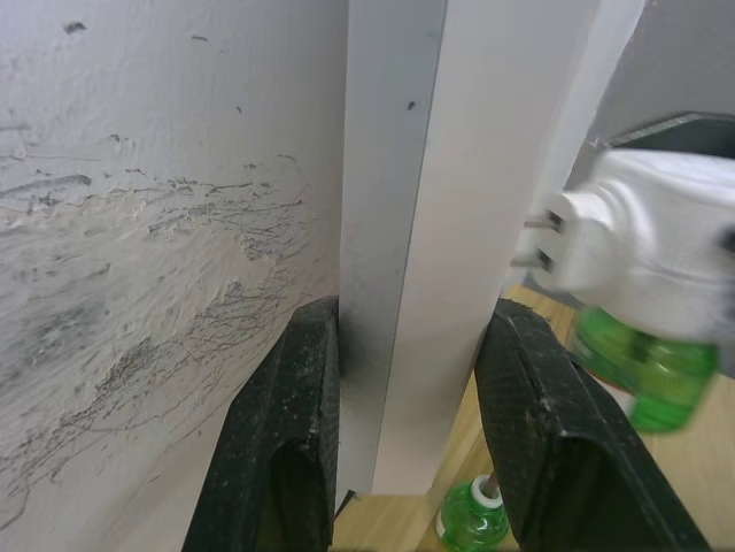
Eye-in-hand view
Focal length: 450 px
What's the distance from my viewpoint to the spot at pixel (38,522)? Answer in mm.
109 mm
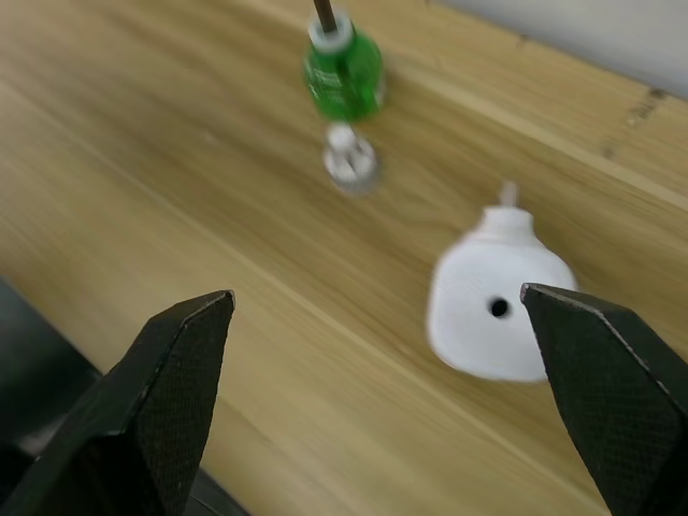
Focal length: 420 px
What's the distance from my viewpoint to the spot at pixel (654,479)? Answer in mm.
61 mm
